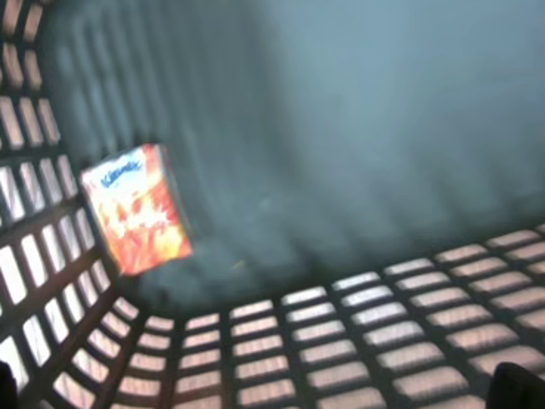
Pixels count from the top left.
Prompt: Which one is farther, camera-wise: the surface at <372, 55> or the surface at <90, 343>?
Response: the surface at <372, 55>

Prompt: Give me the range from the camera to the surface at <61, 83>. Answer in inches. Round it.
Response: 12 inches

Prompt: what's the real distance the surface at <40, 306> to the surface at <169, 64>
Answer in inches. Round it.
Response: 7 inches

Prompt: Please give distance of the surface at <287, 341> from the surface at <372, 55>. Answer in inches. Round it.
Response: 8 inches

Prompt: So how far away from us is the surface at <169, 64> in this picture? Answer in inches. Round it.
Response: 12 inches

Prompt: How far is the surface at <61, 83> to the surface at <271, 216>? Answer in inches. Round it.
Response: 6 inches

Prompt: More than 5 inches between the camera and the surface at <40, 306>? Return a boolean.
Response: true

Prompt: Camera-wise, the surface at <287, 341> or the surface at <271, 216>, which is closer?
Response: the surface at <287, 341>

